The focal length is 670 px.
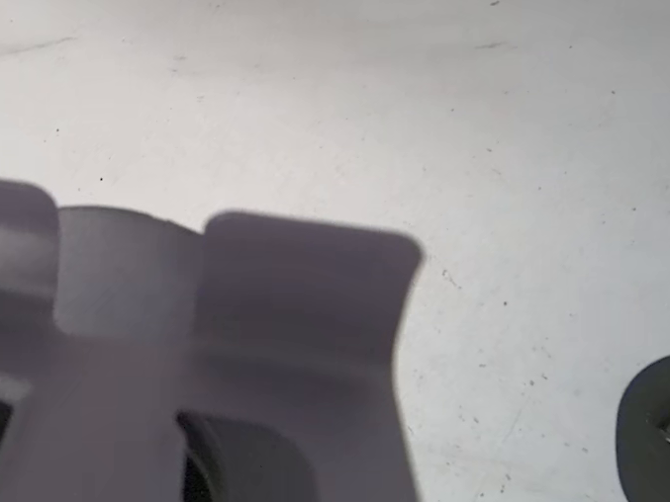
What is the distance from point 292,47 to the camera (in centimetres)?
38.8

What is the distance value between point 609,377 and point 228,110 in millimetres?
214

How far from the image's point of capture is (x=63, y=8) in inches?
15.37

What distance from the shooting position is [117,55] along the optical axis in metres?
0.388

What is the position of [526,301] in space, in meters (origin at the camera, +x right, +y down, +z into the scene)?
(0.081, 0.021, 0.374)

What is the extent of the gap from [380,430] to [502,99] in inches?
12.98

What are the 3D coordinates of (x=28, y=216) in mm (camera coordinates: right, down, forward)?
(-35, -3, 72)

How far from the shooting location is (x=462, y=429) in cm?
36.8

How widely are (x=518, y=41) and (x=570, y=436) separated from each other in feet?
0.584

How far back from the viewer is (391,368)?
0.083 metres

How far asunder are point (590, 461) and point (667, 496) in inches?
1.11

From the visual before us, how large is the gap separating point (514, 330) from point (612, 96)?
115 millimetres

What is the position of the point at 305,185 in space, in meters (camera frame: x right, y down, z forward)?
(-0.019, -0.034, 0.380)

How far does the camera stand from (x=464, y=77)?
1.263ft

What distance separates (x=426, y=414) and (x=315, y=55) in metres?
0.183

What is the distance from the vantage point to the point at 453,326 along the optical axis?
1.222ft

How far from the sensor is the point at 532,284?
14.76 inches

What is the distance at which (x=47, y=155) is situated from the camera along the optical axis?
0.381 meters
